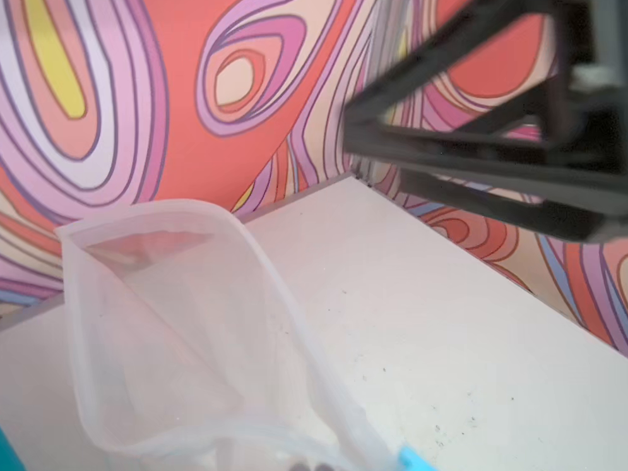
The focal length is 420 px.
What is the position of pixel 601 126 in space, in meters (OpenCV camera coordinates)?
(0.067, -0.024, 0.101)

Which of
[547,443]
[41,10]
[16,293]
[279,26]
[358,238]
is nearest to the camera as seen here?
[41,10]

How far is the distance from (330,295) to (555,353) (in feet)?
0.892

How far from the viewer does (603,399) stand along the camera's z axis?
456 mm

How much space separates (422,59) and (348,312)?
1.352ft

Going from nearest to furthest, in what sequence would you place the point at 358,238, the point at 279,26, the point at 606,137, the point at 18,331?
the point at 606,137 → the point at 18,331 → the point at 279,26 → the point at 358,238

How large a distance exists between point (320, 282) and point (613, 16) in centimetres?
46.6

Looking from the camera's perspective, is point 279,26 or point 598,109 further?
point 279,26

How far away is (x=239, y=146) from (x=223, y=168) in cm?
3.7

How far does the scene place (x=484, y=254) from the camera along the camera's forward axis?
68.3 centimetres

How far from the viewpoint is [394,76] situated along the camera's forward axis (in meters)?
0.129

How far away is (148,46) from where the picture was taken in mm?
459

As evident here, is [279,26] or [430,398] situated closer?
[430,398]

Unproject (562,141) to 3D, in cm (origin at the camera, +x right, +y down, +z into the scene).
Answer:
(6.0, -2.1, 10.4)

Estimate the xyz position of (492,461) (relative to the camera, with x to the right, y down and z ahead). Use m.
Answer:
(0.168, 0.199, 0.392)

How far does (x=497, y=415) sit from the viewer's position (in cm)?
42.8

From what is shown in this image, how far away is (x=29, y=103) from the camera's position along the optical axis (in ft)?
1.341

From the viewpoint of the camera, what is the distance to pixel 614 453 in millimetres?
409

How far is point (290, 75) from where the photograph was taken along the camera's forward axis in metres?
0.606

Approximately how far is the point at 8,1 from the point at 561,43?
17.23 inches

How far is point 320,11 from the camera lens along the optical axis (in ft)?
1.936

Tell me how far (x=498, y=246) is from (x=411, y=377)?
0.300m

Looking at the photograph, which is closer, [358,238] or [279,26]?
[279,26]
